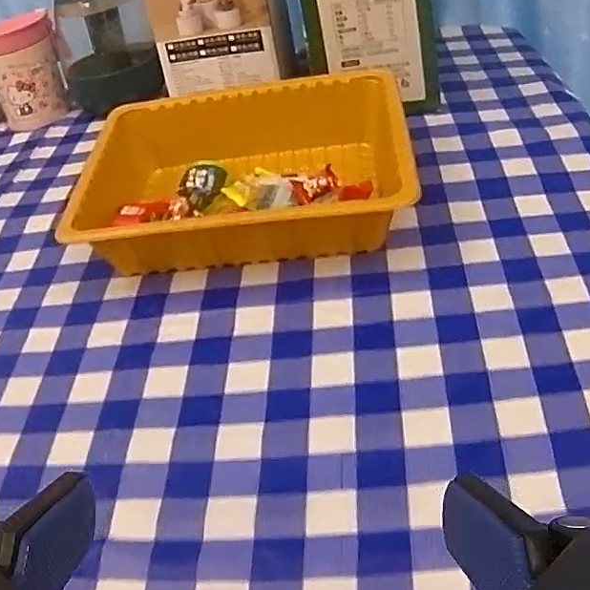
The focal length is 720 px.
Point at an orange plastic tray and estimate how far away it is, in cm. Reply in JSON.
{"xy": [343, 121], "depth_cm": 65.1}
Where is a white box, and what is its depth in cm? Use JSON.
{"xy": [215, 5], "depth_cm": 71.8}
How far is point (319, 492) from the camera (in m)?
0.39
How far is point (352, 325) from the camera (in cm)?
48.8
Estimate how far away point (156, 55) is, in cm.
82.6
